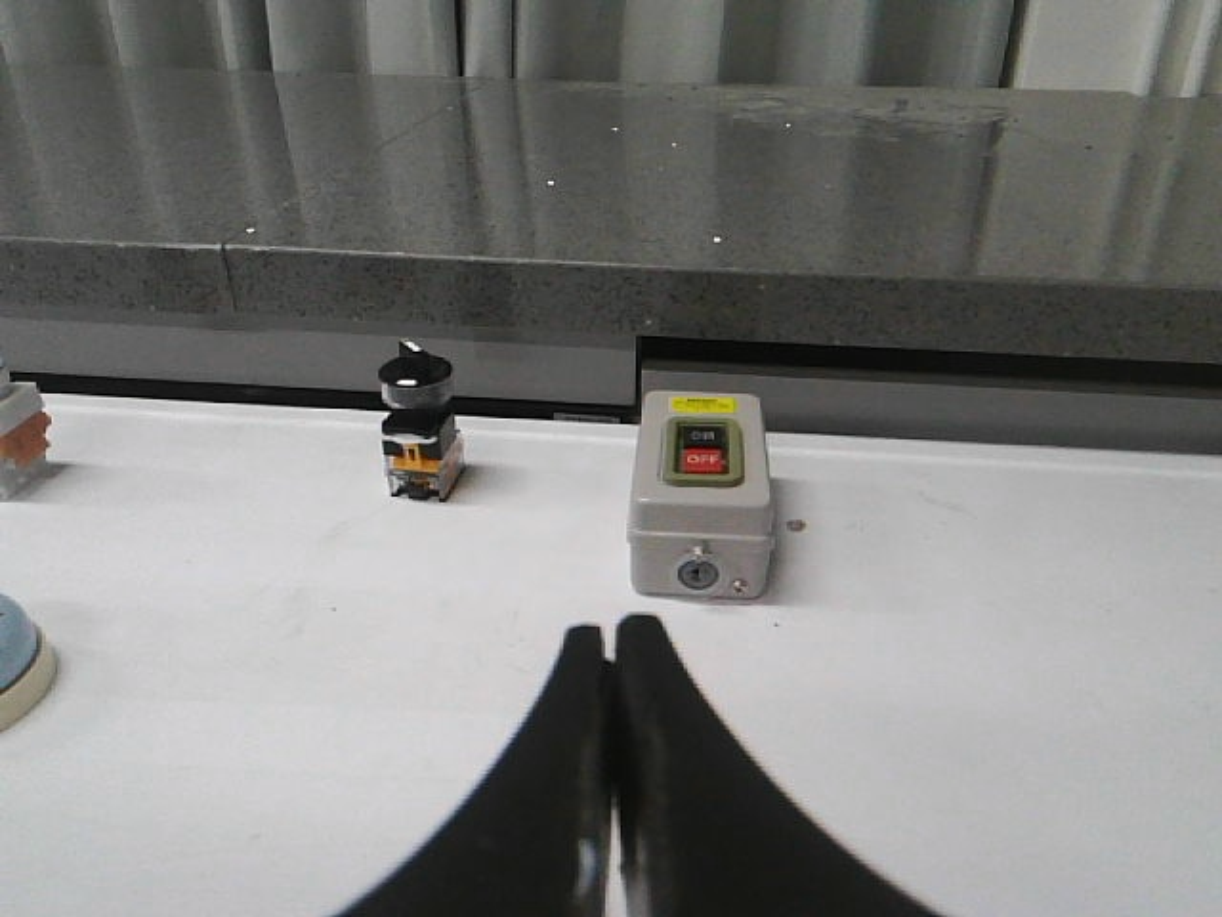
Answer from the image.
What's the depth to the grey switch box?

It's roughly 381 millimetres from the lens.

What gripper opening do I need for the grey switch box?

I'd put it at 55 millimetres.

